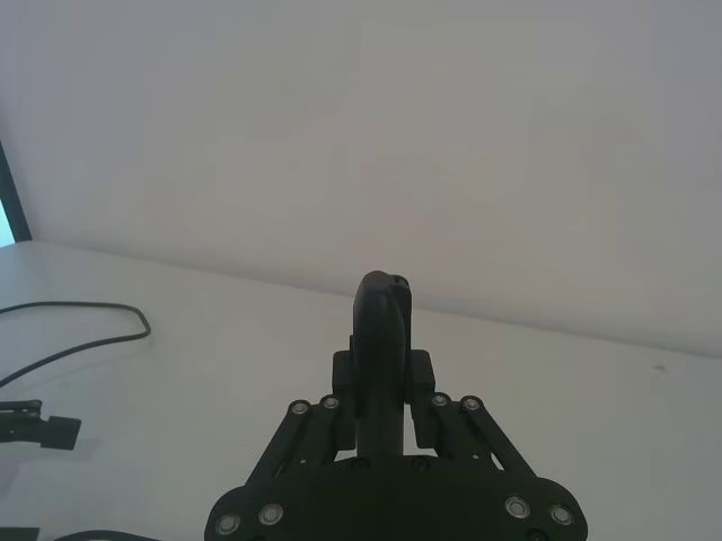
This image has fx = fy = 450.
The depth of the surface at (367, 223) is 54 centimetres.
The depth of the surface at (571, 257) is 49 centimetres.
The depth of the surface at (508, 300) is 53 centimetres.
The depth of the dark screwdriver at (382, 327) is 15 centimetres.
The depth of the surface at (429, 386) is 16 centimetres.
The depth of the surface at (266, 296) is 56 centimetres.
